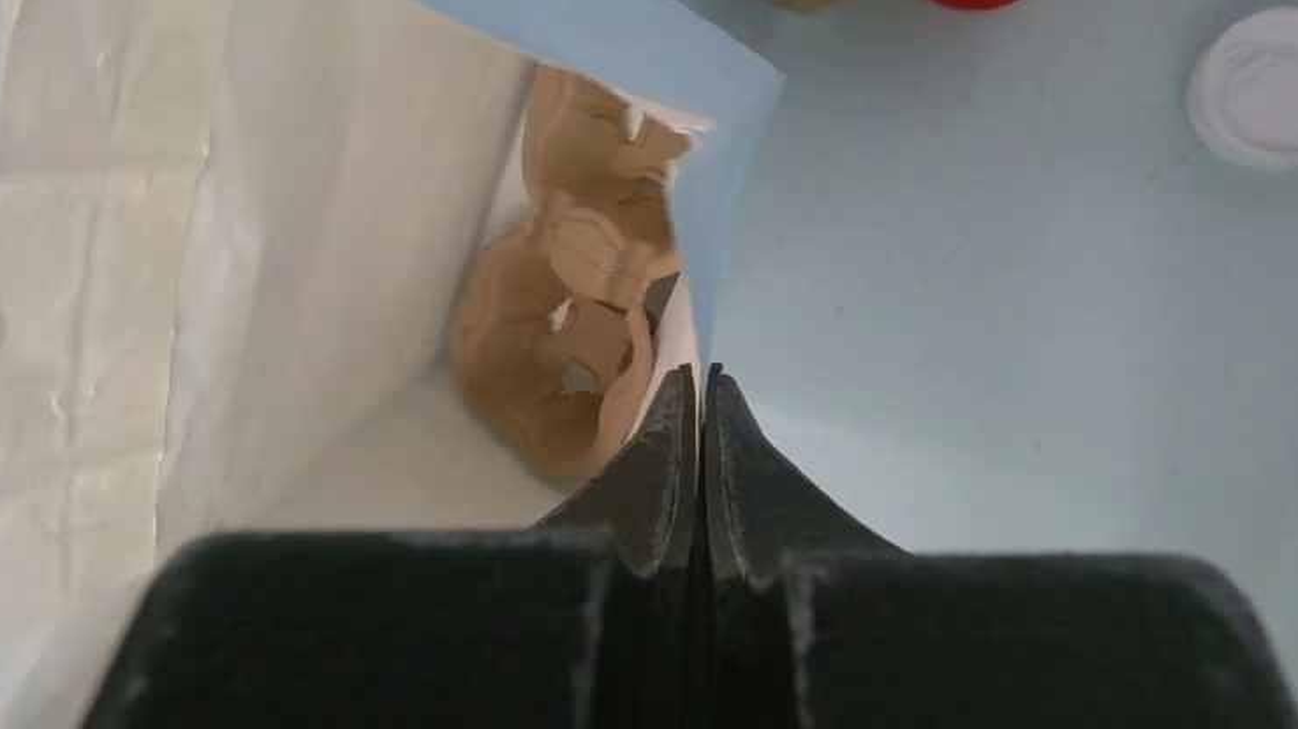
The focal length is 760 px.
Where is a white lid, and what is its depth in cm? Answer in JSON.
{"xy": [1286, 73], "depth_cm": 44.7}
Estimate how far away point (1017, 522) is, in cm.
45.0
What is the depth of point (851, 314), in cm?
49.0
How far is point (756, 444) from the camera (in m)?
0.11
